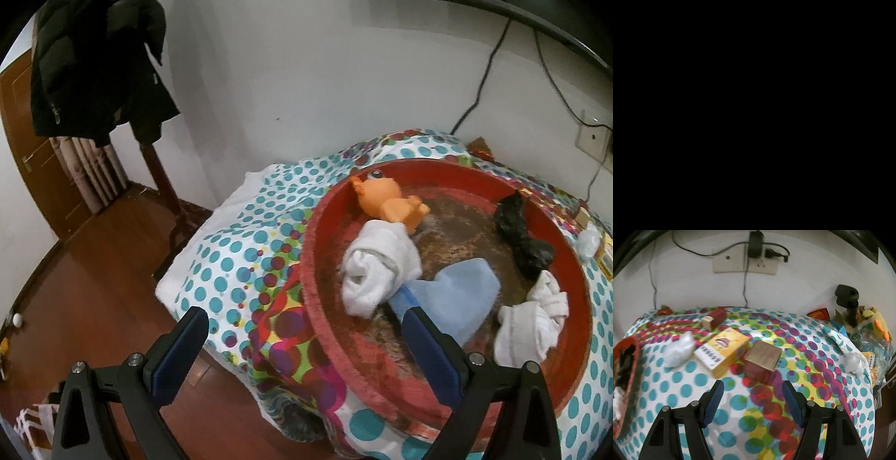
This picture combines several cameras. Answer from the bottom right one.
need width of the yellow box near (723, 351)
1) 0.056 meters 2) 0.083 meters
1) 0.056 meters
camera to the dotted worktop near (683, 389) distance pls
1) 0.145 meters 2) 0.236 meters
1) 0.145 meters
